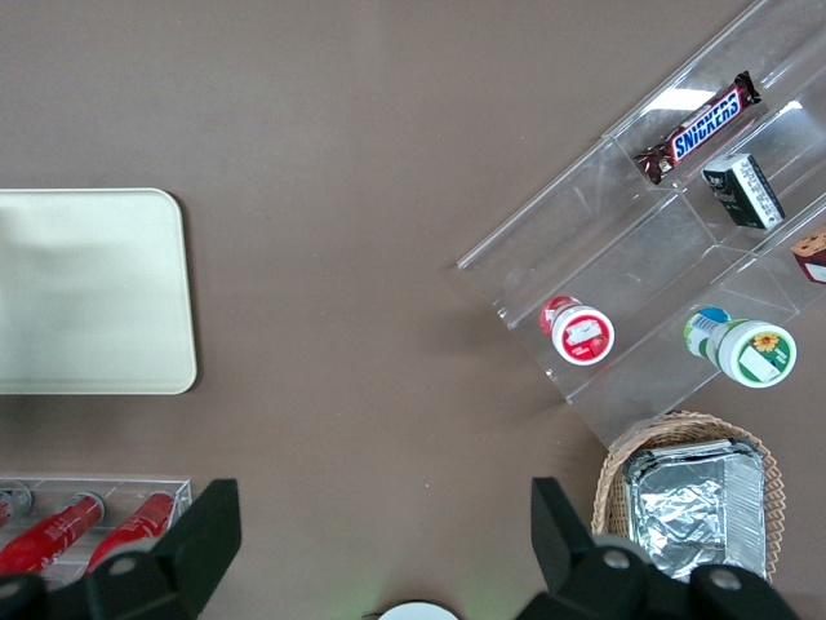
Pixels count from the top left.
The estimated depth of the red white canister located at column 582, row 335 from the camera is 16.7 inches.
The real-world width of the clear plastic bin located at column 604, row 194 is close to 3.7 inches.
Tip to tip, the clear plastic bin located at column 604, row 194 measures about 8.6 inches.
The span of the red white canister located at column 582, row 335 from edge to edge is 1.9 inches.
